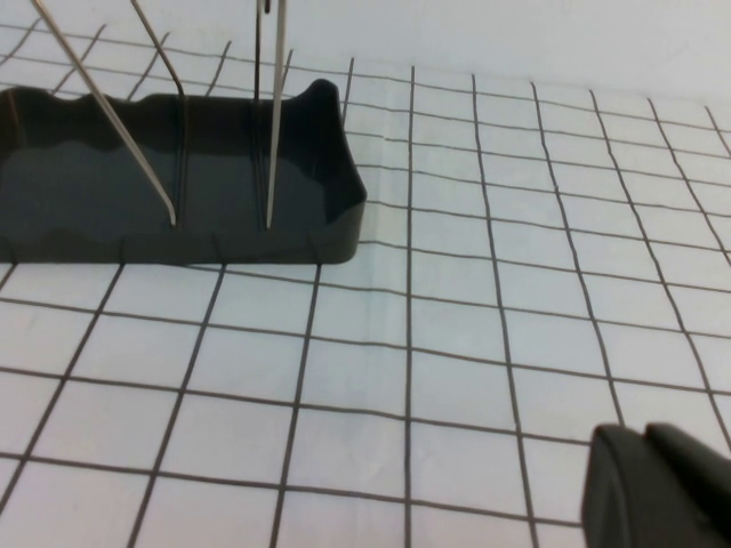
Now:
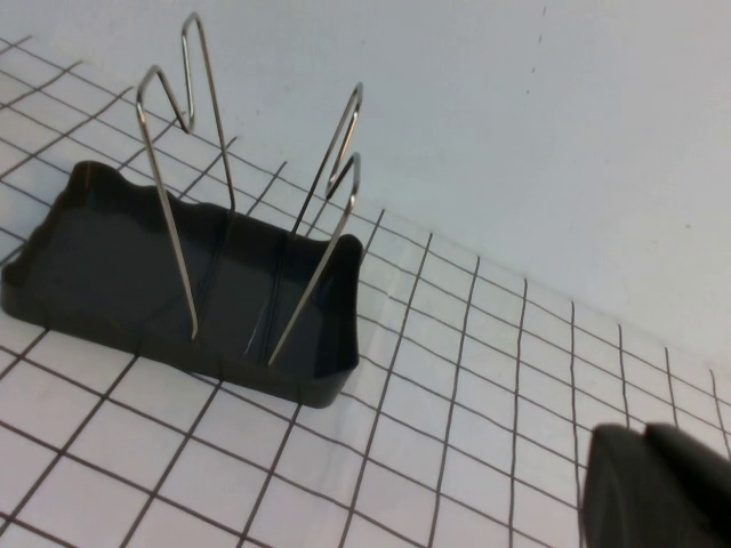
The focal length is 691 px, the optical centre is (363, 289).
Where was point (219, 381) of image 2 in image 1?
[222, 265]
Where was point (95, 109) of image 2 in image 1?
[10, 47]
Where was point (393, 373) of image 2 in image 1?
[413, 209]
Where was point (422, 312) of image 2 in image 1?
[426, 144]
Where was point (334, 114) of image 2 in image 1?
out of view
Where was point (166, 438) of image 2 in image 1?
[179, 334]
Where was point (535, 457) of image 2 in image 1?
[598, 246]
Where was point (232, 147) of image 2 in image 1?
[167, 43]
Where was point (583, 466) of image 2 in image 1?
[654, 241]
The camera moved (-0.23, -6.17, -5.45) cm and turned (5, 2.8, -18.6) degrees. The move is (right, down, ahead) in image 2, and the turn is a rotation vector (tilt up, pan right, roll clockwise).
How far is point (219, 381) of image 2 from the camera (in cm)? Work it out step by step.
Match in image 1: (222, 265)
Lens distortion: small
Without the rotation = (222, 265) rotated by (-5, -2.8, 18.6) degrees = (193, 275)
Disparity in y = 275 - 381 = -106 px
Pixels from centre = 275 - 289 = -14 px
Depth = (focal length * move down - pixels from centre * move ahead) / disparity = (691 * (-6.17) - (-14) * (-5.45)) / (-106) = (-4263.47 - 76.3) / (-106) = -4339.77 / (-106) = 40.9 cm
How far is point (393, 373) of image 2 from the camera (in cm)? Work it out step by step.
Match in image 1: (413, 209)
Lens distortion: small
Without the rotation = (413, 209) rotated by (-5, -2.8, 18.6) degrees = (393, 283)
Disparity in y = 283 - 373 = -90 px
Pixels from centre = 283 - 289 = -6 px
Depth = (focal length * move down - pixels from centre * move ahead) / disparity = (691 * (-6.17) - (-6) * (-5.45)) / (-90) = (-4263.47 - 32.7) / (-90) = -4296.17 / (-90) = 47.7 cm
